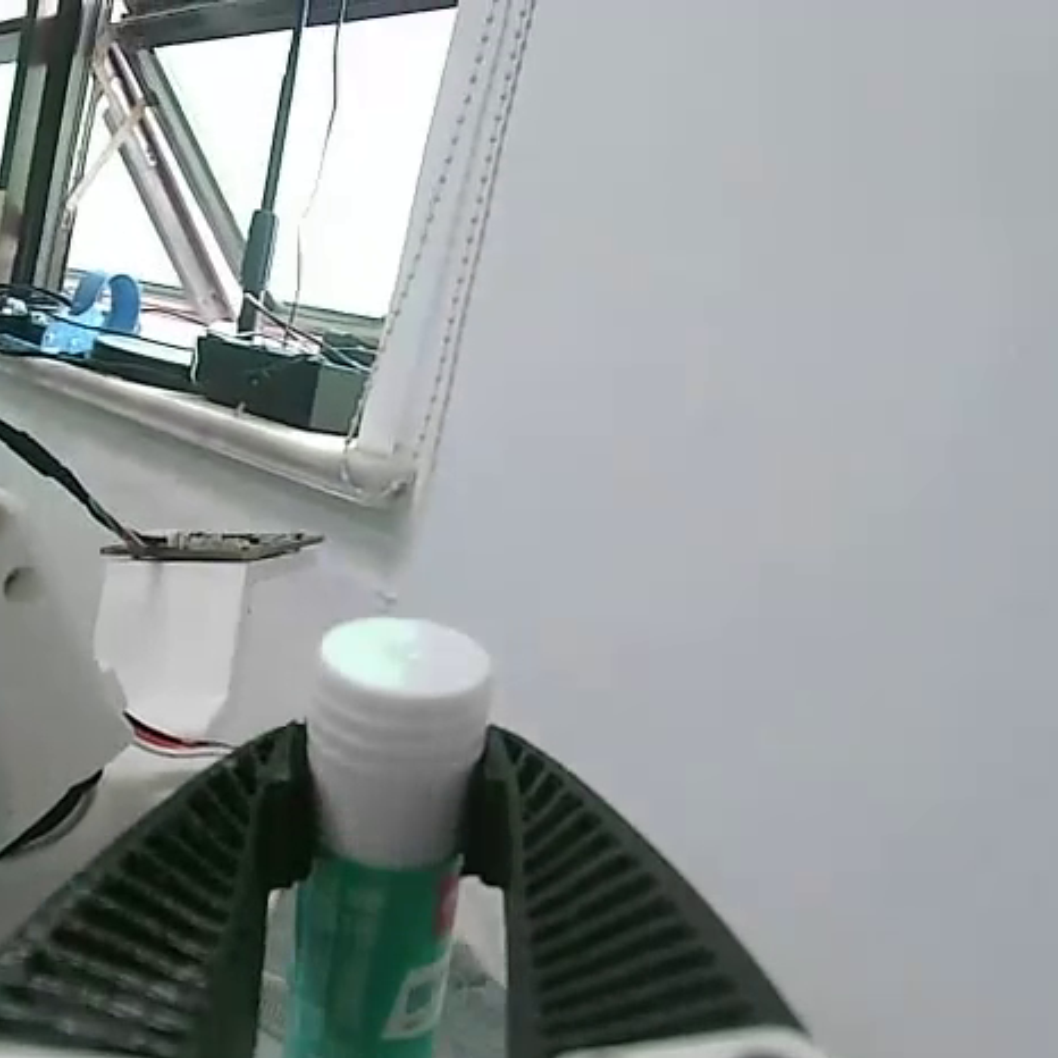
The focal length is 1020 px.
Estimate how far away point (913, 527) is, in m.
0.461
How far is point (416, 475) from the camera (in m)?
0.677
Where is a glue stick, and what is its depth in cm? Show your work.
Pixel: (402, 686)
Endpoints: (319, 850), (458, 868)
Apparent span = √((458 − 319)² + (868 − 850)²) = 140 px
Actual span ≈ 1.7 cm
Distance = focal length × actual span ÷ apparent span = 1020 × 1.7 ÷ 140 = 12.4 cm
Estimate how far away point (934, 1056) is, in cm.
44.7
